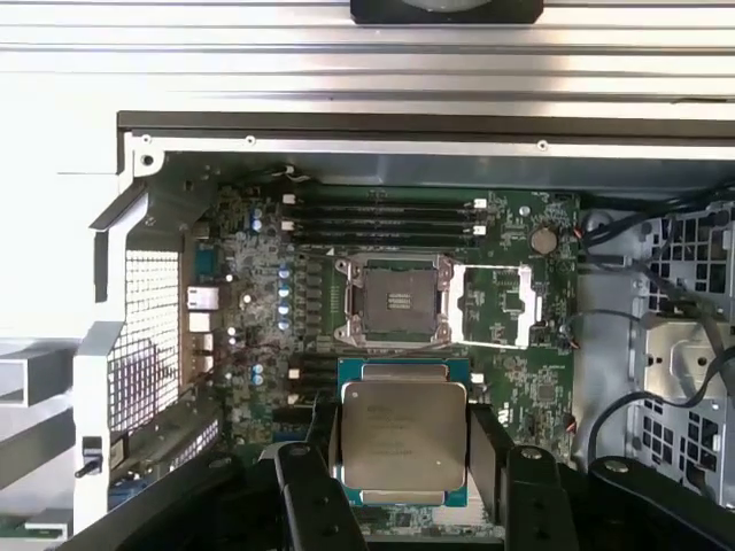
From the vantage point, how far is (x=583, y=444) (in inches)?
14.98

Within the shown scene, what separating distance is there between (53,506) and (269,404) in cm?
22.1

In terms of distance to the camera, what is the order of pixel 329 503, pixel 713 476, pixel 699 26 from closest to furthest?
pixel 329 503 < pixel 699 26 < pixel 713 476

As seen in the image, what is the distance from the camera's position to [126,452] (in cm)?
24.6

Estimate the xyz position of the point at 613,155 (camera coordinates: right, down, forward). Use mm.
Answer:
(115, -59, 212)

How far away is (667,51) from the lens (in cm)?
20.5

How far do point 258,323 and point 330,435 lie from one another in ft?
0.813

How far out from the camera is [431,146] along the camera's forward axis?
0.214 m

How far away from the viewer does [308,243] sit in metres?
0.363

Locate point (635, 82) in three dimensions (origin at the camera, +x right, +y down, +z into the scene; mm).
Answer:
(123, -92, 207)

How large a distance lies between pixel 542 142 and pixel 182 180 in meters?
0.198

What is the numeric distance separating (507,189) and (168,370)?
0.939 ft

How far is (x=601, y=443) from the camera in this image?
38.4 centimetres

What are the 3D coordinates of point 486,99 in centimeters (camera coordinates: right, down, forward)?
(5.5, -8.5, 21.0)

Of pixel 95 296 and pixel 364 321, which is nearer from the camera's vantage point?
pixel 95 296

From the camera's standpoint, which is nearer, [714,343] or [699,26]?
[699,26]

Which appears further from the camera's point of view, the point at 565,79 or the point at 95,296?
the point at 95,296

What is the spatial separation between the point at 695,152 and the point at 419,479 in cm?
19.5

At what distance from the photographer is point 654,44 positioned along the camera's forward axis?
0.205 meters

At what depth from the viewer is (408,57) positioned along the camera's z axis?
20.9 cm

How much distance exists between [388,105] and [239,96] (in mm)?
70

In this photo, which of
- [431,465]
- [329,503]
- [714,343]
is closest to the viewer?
[329,503]

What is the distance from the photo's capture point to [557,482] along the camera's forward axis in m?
0.096
